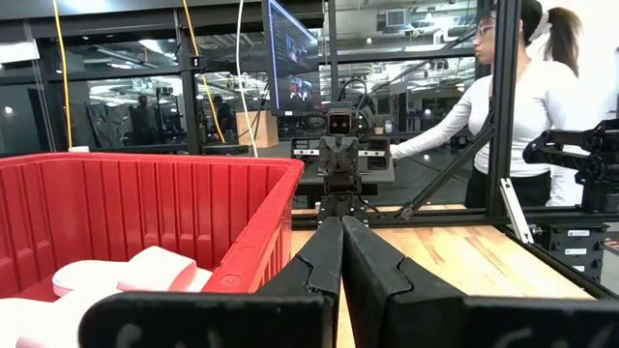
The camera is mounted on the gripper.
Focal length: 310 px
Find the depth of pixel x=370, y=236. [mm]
87 mm.
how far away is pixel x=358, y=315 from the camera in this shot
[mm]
81 mm.
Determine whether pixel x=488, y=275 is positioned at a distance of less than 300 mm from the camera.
No.
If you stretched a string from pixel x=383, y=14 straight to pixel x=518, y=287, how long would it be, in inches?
143.9 in.
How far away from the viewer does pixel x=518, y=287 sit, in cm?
48.2 cm.
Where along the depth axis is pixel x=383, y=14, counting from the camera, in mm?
3503 mm.
